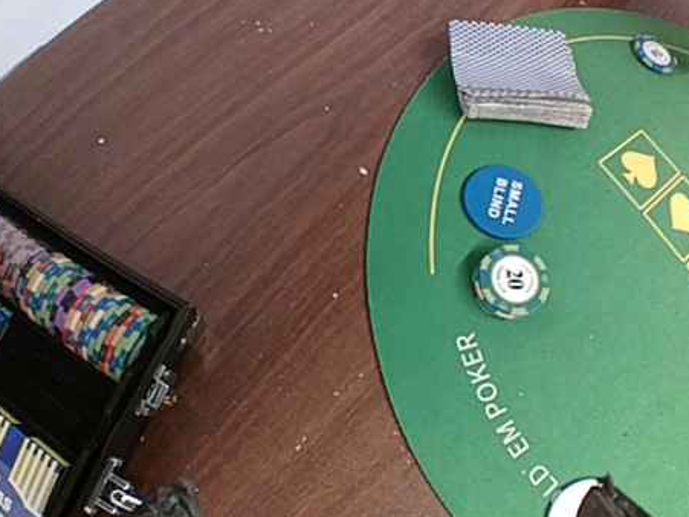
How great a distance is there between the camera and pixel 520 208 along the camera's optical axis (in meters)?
0.29

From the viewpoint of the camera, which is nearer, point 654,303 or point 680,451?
point 680,451

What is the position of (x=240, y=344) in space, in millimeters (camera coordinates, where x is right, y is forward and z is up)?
(-55, 267, -45)

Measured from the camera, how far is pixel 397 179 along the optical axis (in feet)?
0.99

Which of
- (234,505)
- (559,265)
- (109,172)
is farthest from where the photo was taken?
(109,172)

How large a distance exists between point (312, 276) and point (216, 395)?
0.08 metres

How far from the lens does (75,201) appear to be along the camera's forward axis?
0.982ft

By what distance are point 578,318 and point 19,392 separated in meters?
0.32

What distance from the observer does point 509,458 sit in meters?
0.24

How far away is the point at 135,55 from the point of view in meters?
0.35

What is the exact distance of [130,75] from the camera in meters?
0.34

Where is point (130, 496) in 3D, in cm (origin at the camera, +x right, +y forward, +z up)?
(-10.4, 21.5, -11.3)

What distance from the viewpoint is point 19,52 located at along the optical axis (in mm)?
343

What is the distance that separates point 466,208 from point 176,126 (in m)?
0.19

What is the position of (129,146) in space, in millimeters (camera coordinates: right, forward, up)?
(-142, 314, 73)

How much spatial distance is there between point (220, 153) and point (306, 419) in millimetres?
168

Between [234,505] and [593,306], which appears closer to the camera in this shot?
[234,505]

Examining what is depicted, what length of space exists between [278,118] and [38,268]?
0.17m

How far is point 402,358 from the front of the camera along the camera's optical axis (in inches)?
10.30

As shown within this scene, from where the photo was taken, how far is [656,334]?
0.864ft

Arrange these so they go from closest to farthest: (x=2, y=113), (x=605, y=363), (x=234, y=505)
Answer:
(x=234, y=505) < (x=605, y=363) < (x=2, y=113)

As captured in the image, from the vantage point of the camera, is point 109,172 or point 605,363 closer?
point 605,363

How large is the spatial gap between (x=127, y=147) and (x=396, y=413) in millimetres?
235
